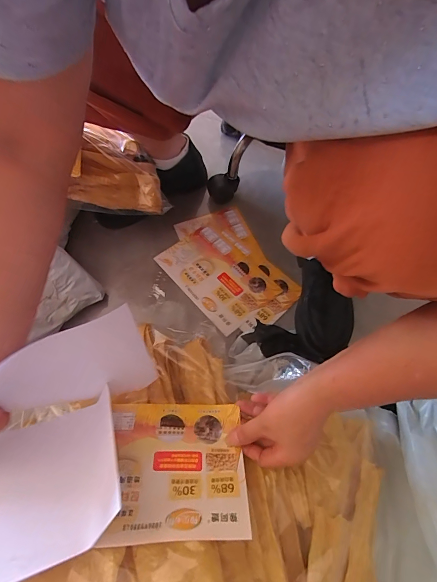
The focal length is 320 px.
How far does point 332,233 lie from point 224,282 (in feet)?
1.243

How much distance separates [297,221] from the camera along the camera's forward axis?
0.298m

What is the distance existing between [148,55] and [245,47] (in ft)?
0.253

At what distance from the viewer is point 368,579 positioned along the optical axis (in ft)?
1.193

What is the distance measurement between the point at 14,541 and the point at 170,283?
401 mm

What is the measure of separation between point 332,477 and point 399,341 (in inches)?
8.39

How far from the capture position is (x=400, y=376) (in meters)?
0.276

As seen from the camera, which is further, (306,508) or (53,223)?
(306,508)

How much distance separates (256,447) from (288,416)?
3.05 inches

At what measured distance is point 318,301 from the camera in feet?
1.716

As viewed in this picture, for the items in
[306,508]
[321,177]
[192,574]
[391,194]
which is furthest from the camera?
[306,508]

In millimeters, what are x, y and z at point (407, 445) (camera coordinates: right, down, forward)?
(243, 199, 416)

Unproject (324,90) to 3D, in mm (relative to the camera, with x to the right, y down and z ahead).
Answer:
(62, -117, 189)

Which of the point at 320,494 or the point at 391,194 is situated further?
the point at 320,494

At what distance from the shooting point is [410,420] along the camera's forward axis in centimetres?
43.3

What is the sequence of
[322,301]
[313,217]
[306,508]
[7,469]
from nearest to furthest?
[313,217] → [7,469] → [306,508] → [322,301]

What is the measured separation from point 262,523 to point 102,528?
169mm

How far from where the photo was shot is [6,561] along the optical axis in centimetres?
28.4

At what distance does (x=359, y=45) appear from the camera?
0.164m

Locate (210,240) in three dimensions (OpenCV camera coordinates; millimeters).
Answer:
(-16, -101, 645)

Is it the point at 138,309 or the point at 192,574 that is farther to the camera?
the point at 138,309

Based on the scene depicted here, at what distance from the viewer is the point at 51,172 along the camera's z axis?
0.941 feet

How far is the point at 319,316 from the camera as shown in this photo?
52.2 centimetres
